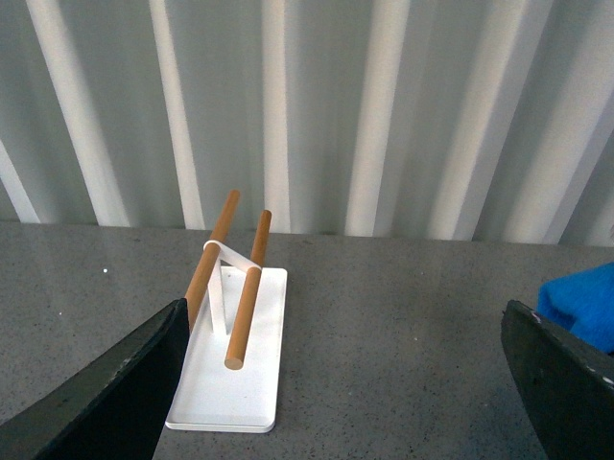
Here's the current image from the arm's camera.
What distance is there between the point at (426, 342) and the point at (312, 32) (cm)?
42.9
Could you tell me how far apart the point at (363, 248) and the point at (47, 120) really are (cm)?
55.2
What's the distance between the point at (353, 256) and the point at (44, 418) (cm)?
58.5
